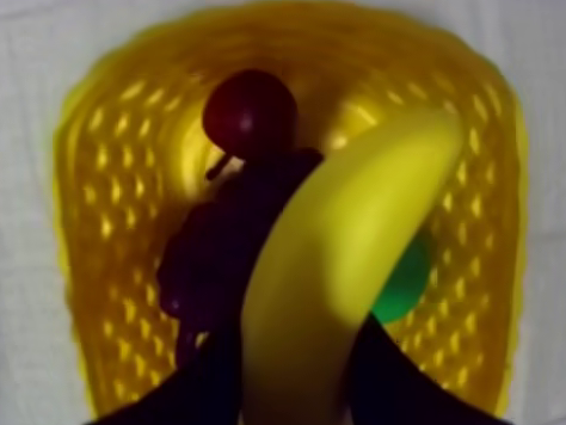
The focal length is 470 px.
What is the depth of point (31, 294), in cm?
25.5
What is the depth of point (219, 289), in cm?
21.4
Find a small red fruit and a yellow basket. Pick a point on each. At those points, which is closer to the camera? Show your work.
Small red fruit: at (250, 111), depth ≈ 21.0 cm
Yellow basket: at (103, 154), depth ≈ 17.4 cm
Depths: 17.4 < 21.0
Closer to the camera: yellow basket
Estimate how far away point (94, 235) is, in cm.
16.9
